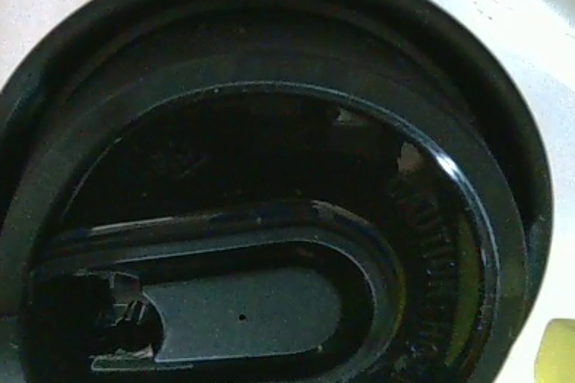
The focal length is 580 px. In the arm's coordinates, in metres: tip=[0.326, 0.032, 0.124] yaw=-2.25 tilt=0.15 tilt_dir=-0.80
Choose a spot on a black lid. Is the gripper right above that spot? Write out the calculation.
Black lid: pixel (259, 211)
Spot straight below the gripper: (253, 347)
Error right in the image ~ 0.000 m
Error up in the image ~ 0.029 m
Image right, in the arm's axes = (cos(yaw), sin(yaw)) = (cos(-2.25), sin(-2.25)) = (-0.628, -0.778)
Image up, in the arm's axes = (-sin(yaw), cos(yaw)) = (0.778, -0.628)
Move = error right * image right + error up * image up = 0.000 * (-0.628, -0.778) + 0.029 * (0.778, -0.628) = (0.023, -0.018) m
Goal = tip + move = (0.326, 0.032) + (0.023, -0.018) = (0.349, 0.014) m
Distance to move = sqrt(0.023**2 + (-0.018)**2) = 0.029 m
Lined up (within 0.02 m)? 0.029 >= 0.02, so no
